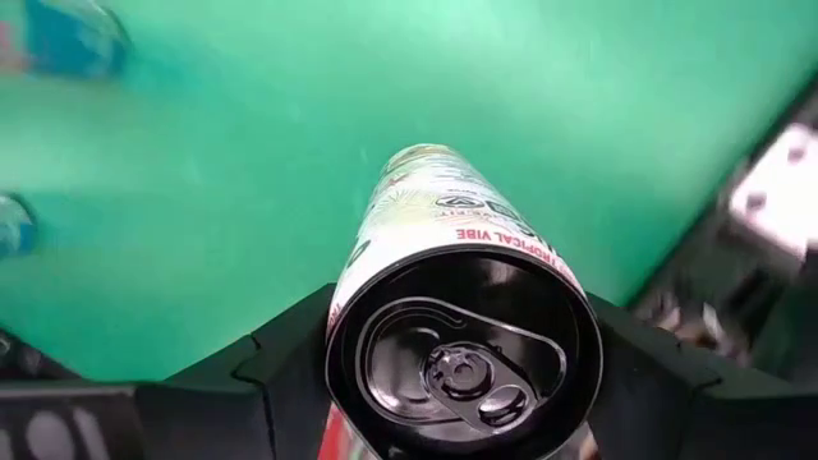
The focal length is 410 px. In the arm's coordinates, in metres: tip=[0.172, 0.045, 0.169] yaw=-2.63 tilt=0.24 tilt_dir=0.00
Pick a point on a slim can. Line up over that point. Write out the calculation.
Slim can: pixel (460, 300)
Spot straight below the gripper: (452, 302)
Offset right in the picture ≈ 0.005 m
Offset up in the picture ≈ 0.013 m
Picture right, in the arm's axes = (cos(yaw), sin(yaw)) = (cos(-2.63), sin(-2.63)) = (-0.872, -0.490)
Picture up, in the arm's axes = (-sin(yaw), cos(yaw)) = (0.490, -0.872)
Move = offset right * picture right + offset up * picture up = 0.005 * (-0.872, -0.490) + 0.013 * (0.490, -0.872) = (0.002, -0.014) m
Target = tip + move = (0.172, 0.045) + (0.002, -0.014) = (0.174, 0.031) m
Distance to move = sqrt(0.002^2 + (-0.014)^2) = 0.014 m
Lined up before the move (within 0.02 m)? 0.014 < 0.02, so yes
